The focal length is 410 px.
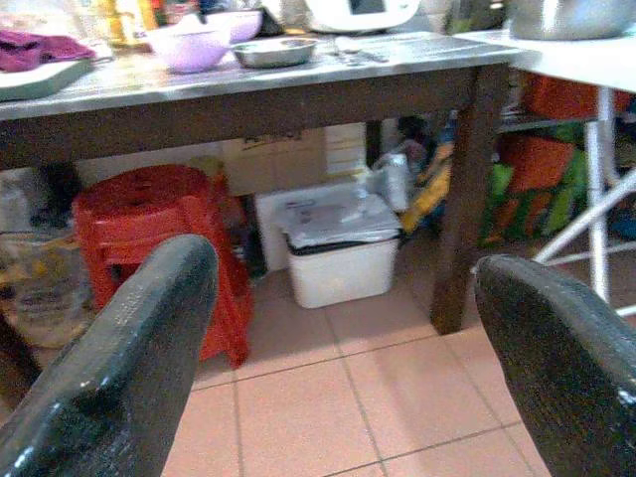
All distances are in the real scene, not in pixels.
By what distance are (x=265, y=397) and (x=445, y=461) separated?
427 mm

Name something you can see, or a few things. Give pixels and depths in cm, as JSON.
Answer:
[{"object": "red plastic stool", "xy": [149, 229], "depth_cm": 84.1}, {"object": "white lidded bin", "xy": [344, 253], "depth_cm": 111.1}]

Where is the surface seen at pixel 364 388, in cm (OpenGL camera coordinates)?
(10.8, -37.2, -98.2)

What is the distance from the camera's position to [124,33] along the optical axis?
41.34 inches

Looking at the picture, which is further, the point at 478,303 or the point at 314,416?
the point at 314,416

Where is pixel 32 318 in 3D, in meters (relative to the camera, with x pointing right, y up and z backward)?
(-0.793, -0.230, -1.107)

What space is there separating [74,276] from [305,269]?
0.61 metres

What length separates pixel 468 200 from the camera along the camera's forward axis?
87.2 centimetres

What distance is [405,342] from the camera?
3.576 ft

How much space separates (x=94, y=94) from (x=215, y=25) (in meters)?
0.53

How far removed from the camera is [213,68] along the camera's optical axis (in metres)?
0.72

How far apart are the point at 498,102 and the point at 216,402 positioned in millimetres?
910

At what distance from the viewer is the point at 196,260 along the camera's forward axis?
88 millimetres

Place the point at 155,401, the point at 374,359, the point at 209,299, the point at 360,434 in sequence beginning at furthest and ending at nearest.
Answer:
the point at 374,359 > the point at 360,434 > the point at 209,299 > the point at 155,401

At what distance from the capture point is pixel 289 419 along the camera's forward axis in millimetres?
929

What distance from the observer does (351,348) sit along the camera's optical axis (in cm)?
108.8

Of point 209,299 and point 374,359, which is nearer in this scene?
point 209,299

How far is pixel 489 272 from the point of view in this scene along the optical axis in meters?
0.10
